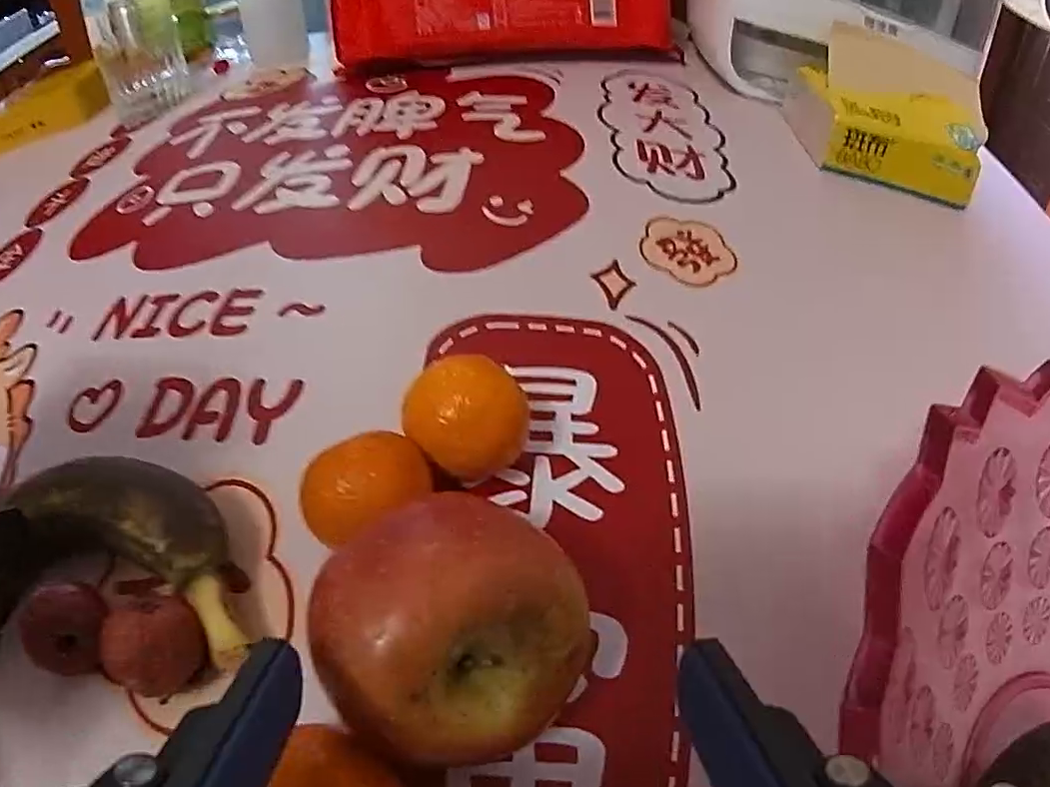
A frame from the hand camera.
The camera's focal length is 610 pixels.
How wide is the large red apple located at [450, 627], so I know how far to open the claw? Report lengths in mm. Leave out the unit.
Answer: 61
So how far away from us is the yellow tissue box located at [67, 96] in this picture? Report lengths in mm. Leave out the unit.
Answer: 410
